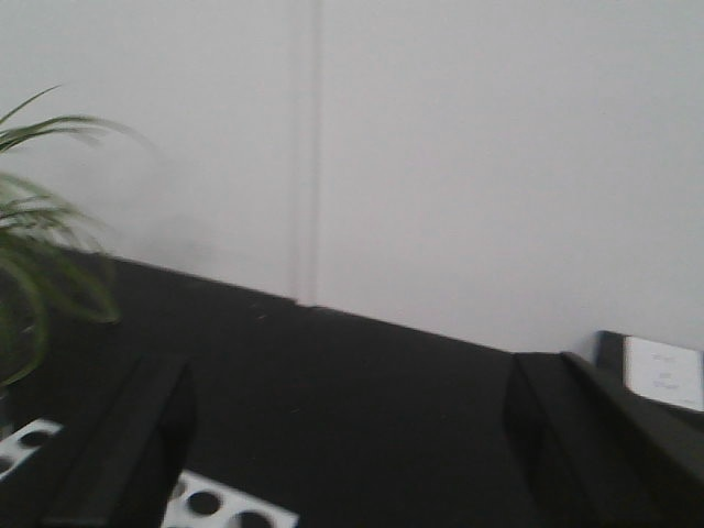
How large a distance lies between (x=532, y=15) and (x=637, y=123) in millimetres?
183

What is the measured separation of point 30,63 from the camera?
3.139 feet

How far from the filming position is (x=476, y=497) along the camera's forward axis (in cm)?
52.9

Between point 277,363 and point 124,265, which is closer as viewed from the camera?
point 277,363

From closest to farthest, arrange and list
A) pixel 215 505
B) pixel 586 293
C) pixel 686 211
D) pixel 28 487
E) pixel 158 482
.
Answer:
pixel 28 487 < pixel 158 482 < pixel 215 505 < pixel 686 211 < pixel 586 293

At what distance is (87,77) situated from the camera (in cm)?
92.5

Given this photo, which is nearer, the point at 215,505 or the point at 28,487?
the point at 28,487

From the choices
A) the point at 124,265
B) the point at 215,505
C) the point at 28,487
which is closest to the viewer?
the point at 28,487

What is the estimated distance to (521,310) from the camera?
0.785 metres

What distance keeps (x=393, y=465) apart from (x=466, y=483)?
7.4 centimetres

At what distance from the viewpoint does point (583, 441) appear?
3.39 inches

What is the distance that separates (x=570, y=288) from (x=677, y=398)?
0.589 feet

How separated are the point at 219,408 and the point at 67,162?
2.036 feet

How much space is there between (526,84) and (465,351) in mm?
378

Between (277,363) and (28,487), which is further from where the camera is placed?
(277,363)

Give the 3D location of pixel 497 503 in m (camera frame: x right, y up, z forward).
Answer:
(0.140, -0.246, 0.524)

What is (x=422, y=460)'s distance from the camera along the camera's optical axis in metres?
0.572

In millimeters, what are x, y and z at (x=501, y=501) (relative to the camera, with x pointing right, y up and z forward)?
(144, -246, 528)

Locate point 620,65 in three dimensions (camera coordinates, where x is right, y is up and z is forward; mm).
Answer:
(322, 216, 658)

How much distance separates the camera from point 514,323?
31.30 inches

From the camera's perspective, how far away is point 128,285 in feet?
2.999

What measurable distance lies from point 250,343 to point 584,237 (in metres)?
0.476

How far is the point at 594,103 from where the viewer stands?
679 millimetres
